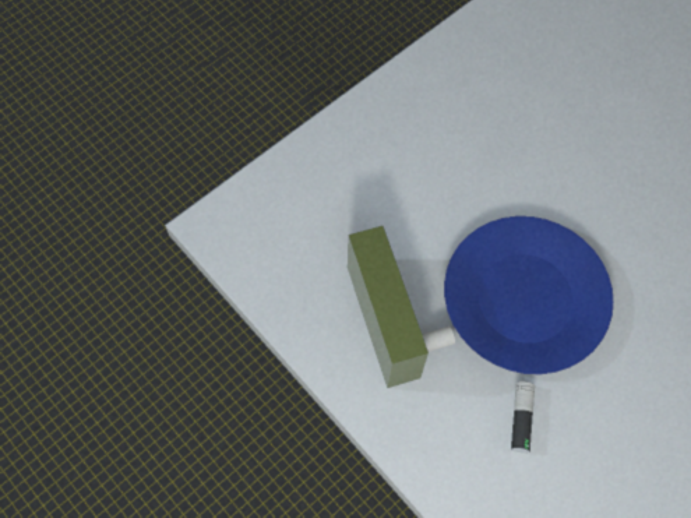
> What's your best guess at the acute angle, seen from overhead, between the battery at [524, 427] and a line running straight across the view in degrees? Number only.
81
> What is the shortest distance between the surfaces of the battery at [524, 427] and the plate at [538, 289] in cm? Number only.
0.7
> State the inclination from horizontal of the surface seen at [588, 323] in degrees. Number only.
24
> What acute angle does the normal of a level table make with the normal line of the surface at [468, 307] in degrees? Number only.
25
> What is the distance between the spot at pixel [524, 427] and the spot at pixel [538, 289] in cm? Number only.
14.9
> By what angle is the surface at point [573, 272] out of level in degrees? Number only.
25
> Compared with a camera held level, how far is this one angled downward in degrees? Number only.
67
